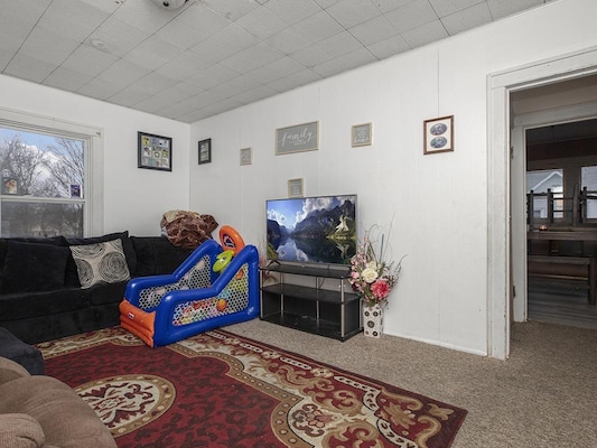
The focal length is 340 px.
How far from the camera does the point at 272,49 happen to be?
2.88 metres

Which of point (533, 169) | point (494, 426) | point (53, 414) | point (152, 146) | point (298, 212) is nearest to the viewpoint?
point (53, 414)

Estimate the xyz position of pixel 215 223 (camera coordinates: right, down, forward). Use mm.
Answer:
(-1105, -10, 4546)

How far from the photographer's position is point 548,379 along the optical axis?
2172mm

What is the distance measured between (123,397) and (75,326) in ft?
4.89

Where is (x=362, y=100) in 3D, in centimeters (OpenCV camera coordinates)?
(61, -118, 319)

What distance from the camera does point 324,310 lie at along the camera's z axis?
11.0ft

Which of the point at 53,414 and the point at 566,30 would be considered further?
the point at 566,30

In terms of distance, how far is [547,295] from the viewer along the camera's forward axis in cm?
474

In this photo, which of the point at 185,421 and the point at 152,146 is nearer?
the point at 185,421

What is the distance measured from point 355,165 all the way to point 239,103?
1.83 metres

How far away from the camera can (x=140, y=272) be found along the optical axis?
3.89m

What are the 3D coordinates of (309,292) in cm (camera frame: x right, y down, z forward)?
(11, 67, 332)

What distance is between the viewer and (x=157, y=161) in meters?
4.65

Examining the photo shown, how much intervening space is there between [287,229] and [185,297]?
47.5 inches

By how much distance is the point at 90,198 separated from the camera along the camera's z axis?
13.5ft

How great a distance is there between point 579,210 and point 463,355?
18.2ft

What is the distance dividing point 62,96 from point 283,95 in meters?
2.48

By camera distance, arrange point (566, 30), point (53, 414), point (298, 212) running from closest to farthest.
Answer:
point (53, 414), point (566, 30), point (298, 212)

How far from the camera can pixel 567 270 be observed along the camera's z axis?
465 centimetres

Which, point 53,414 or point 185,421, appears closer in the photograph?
point 53,414

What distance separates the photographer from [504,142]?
2.48m

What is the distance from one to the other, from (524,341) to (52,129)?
204 inches
